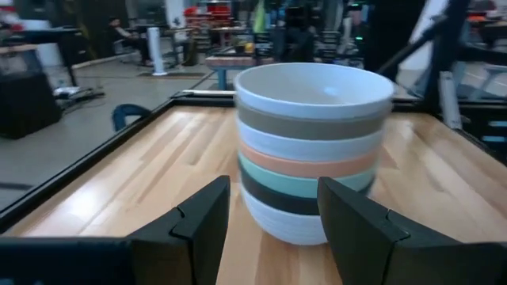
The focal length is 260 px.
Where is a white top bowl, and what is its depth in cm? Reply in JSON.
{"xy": [298, 89], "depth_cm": 31.4}
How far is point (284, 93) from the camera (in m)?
0.31
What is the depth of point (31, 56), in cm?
307.0
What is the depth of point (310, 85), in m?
0.31
